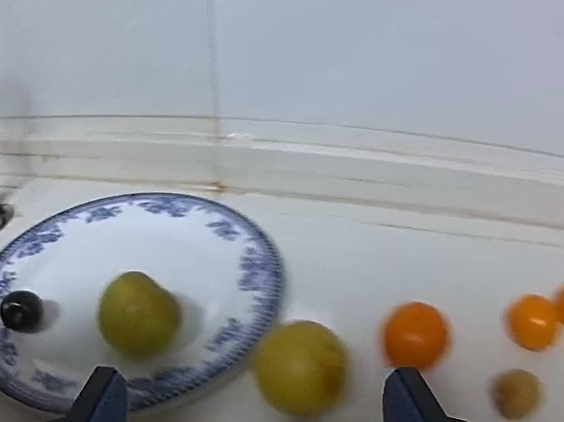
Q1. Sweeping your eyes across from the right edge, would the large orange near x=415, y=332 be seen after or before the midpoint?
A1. before

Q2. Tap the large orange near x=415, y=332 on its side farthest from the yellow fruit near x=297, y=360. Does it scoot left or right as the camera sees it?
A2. left

